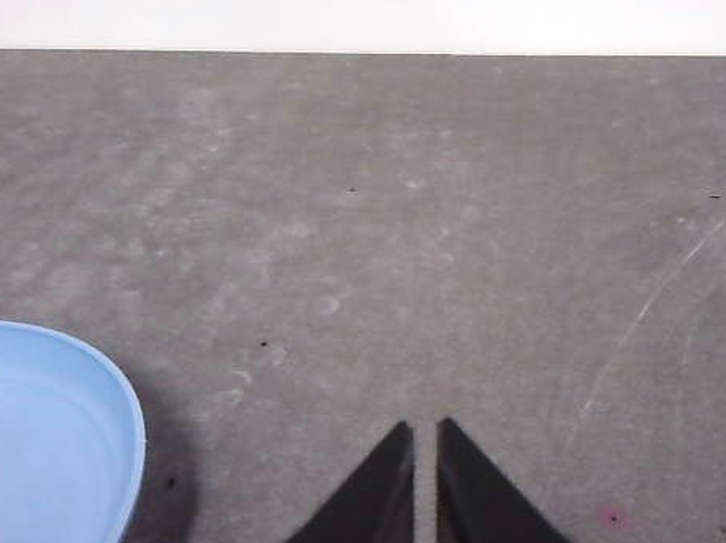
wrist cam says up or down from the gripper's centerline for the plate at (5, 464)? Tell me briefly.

I'd say down.

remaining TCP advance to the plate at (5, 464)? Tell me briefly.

Approx. 4.6 inches.

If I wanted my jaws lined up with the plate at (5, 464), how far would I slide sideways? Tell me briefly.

6.0 inches left, approximately.

